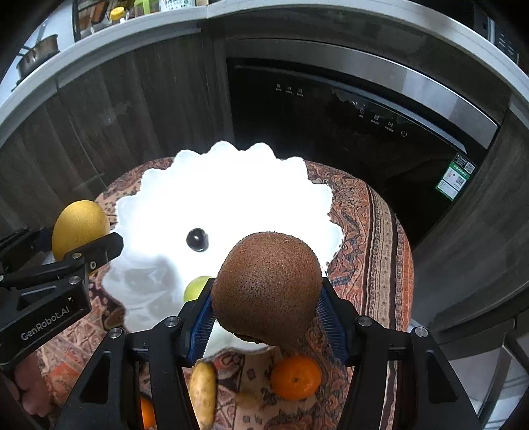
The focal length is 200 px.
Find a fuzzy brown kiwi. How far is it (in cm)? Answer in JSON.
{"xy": [267, 285], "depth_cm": 8.4}
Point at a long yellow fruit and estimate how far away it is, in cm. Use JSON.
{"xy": [202, 382], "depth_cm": 15.0}
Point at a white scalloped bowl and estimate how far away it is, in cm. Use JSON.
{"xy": [226, 192], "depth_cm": 29.6}
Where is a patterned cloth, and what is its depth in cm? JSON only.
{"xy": [372, 271], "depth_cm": 23.9}
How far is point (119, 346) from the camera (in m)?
0.051
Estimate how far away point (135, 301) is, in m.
0.178
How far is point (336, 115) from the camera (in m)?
0.332
